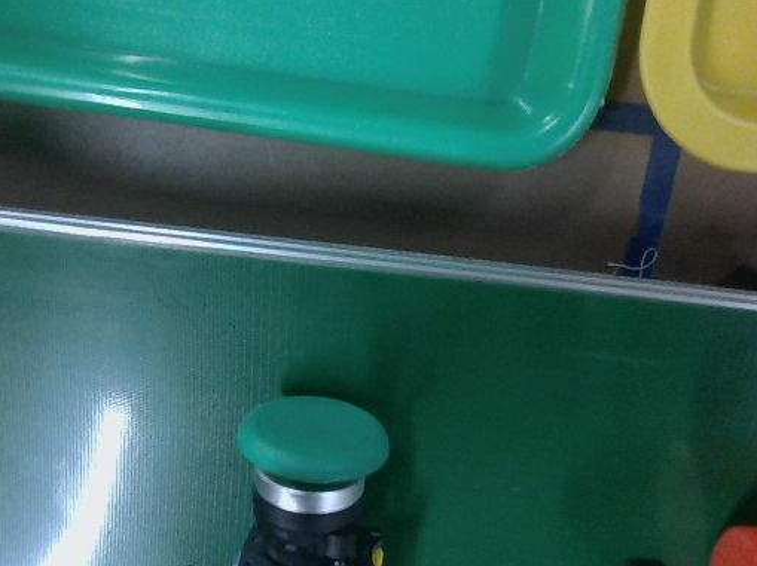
Give me a length estimate for the green button. Report lengths in meters. Number only.
0.037

Say the depth of the green button. Report lengths in meters. Number only.
0.170

